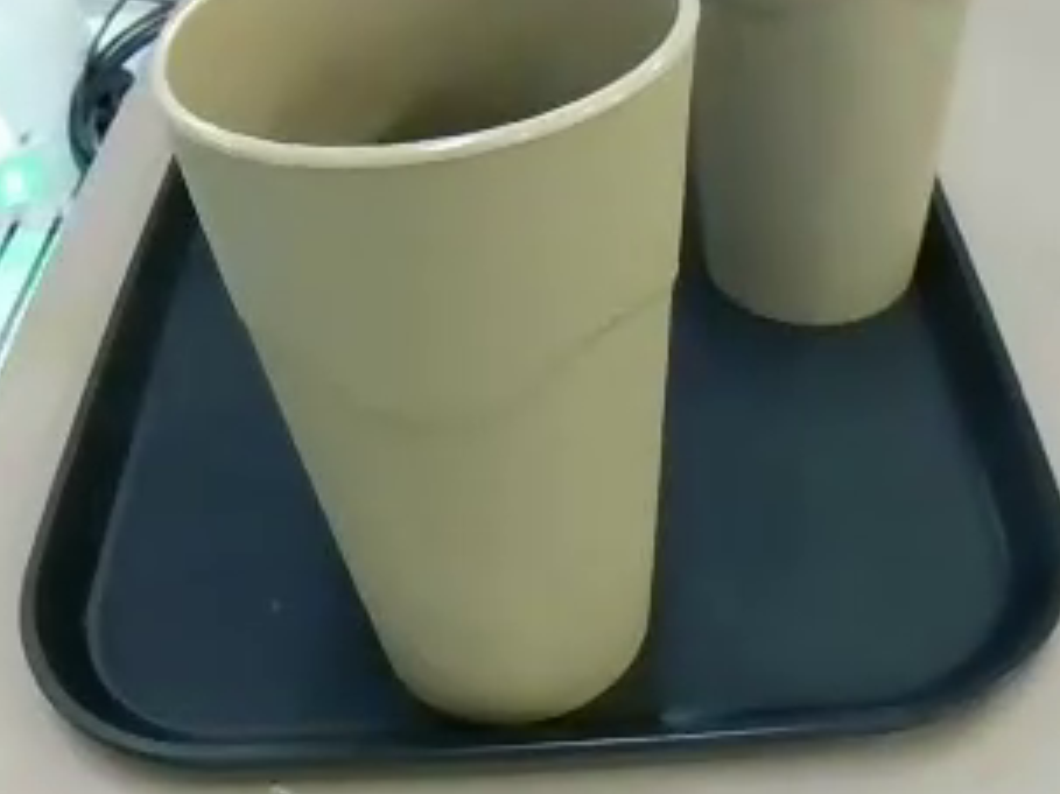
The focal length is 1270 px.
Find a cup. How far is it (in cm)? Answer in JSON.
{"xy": [470, 180], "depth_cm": 16.2}
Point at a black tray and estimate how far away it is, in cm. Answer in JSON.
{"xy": [865, 543], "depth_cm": 31.7}
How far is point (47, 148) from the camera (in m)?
0.697
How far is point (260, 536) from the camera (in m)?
0.326
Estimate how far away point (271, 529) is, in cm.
32.7
